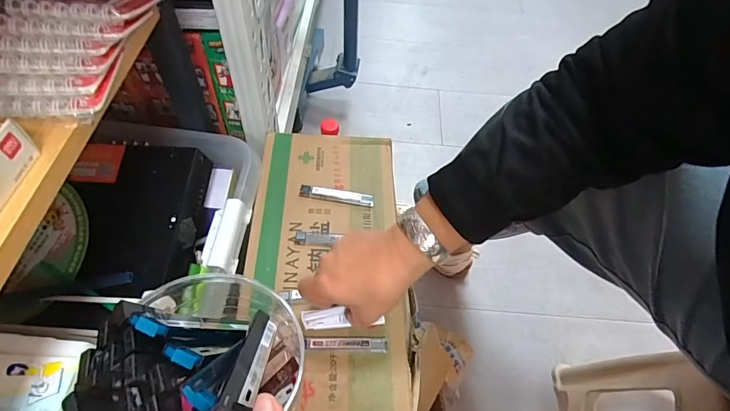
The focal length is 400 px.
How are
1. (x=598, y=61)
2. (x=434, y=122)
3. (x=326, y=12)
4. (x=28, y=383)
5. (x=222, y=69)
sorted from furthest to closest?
(x=326, y=12) > (x=434, y=122) > (x=222, y=69) > (x=28, y=383) > (x=598, y=61)

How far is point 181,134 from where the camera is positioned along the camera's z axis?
21.47 inches

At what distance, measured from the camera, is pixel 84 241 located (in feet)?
1.514

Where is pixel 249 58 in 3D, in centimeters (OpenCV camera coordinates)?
(-14.2, -18.1, 49.7)

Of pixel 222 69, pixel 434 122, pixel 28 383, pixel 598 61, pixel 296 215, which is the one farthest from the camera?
pixel 434 122

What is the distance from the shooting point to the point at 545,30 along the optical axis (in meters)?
1.324

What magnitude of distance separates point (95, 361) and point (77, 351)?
161mm

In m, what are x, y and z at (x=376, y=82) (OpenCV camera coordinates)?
(0.031, -0.346, 1.133)

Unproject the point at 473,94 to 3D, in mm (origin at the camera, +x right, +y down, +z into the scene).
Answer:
(302, -309, 1121)

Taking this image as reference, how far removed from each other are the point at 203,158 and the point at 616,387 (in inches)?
24.91

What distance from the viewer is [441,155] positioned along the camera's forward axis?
980 millimetres

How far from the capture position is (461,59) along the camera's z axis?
1.213 meters

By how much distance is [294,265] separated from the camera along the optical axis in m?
0.481

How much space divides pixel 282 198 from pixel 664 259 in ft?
1.403

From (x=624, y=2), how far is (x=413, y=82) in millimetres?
922

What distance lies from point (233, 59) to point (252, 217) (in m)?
0.199

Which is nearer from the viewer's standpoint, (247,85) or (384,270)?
(384,270)

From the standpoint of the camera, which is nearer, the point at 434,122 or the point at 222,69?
the point at 222,69

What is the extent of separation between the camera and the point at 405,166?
95.9cm

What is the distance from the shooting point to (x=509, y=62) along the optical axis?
3.932ft

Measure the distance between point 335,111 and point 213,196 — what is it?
1.878 feet

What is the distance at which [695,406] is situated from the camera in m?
0.421

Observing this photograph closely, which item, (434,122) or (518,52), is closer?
(434,122)
